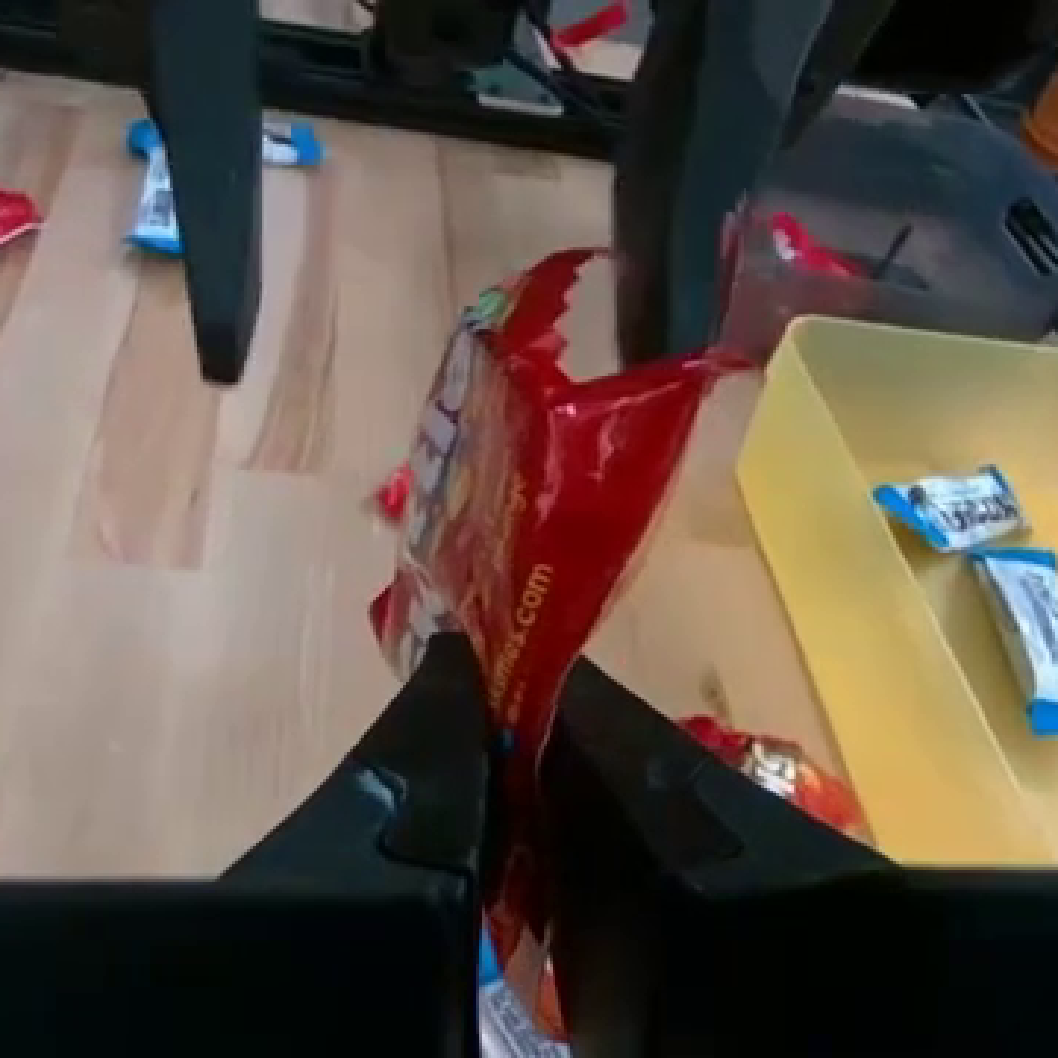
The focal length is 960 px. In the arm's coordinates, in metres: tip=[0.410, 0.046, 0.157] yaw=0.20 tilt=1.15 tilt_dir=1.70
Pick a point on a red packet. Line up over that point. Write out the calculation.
Red packet: pixel (506, 589)
Going straight down, the gripper lands at: (519, 687)
Gap right in the picture ≈ -0.008 m
Gap up in the picture ≈ -0.009 m (measured parallel to the ground, though from here the point appears above the landing spot)
Picture right, in the arm's axes = (cos(yaw), sin(yaw)) = (cos(0.20), sin(0.20)) = (0.980, 0.199)
Picture up, in the arm's axes = (-sin(yaw), cos(yaw)) = (-0.199, 0.980)
Move = gap right × picture right + gap up × picture up = -0.008 × (0.980, 0.199) + (-0.009) × (-0.199, 0.980) = (-0.006, -0.010) m
Goal = tip + move = (0.410, 0.046) + (-0.006, -0.010) = (0.404, 0.036) m
Distance to move = √((-0.006)² + (-0.010)²) = 0.012 m
Lined up before the move (within 0.02 m)? 0.012 < 0.02, so yes
